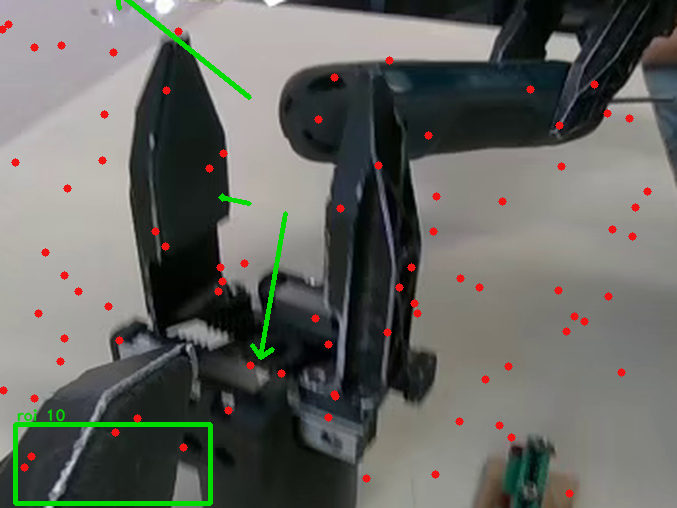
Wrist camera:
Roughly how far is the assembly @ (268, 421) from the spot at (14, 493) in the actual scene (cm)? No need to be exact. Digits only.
12

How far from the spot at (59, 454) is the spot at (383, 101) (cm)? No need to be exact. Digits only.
12

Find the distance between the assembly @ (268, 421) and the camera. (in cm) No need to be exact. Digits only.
18

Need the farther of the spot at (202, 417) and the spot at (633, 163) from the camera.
spot at (633, 163)

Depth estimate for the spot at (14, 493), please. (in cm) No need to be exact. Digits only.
7

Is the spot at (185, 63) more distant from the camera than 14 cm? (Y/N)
Y

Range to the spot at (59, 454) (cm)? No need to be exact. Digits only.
7

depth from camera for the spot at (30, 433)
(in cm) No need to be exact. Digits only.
7

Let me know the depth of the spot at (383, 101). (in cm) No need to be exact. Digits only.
17

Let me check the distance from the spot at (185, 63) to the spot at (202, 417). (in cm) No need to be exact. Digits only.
8

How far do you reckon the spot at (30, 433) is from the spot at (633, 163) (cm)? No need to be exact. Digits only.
44

